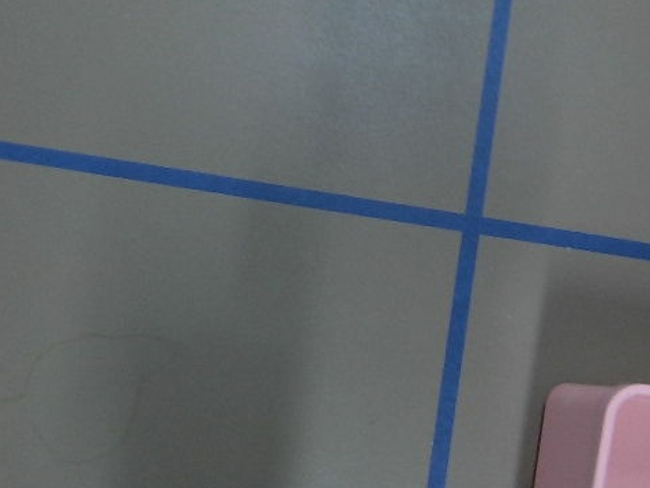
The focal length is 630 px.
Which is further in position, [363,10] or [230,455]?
[363,10]

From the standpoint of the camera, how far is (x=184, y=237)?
36.4 centimetres

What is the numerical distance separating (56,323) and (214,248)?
9.7cm

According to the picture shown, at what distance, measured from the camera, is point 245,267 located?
1.186 feet

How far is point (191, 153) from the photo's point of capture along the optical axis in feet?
1.213

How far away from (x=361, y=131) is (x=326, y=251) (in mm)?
73

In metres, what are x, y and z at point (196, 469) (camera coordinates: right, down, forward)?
(-0.071, 0.125, 0.350)

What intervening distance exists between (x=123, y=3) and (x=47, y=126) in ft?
0.274

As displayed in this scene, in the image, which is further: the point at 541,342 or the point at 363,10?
the point at 363,10

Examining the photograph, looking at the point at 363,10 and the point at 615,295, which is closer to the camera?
the point at 615,295

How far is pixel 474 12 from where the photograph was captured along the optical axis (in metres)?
0.374

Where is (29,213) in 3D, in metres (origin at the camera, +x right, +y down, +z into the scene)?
(-0.166, -0.017, 0.369)

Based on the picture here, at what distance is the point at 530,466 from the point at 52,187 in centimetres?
31.3

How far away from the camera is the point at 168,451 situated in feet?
1.154

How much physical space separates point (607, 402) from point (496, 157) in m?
0.165

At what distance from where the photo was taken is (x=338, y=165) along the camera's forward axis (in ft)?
1.202

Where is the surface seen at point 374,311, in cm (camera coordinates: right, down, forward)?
(2.8, 3.8, 35.6)

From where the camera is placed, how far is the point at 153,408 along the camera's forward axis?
354mm

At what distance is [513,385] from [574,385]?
3.7 centimetres

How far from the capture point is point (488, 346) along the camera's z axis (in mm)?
352

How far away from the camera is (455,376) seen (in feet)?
1.151
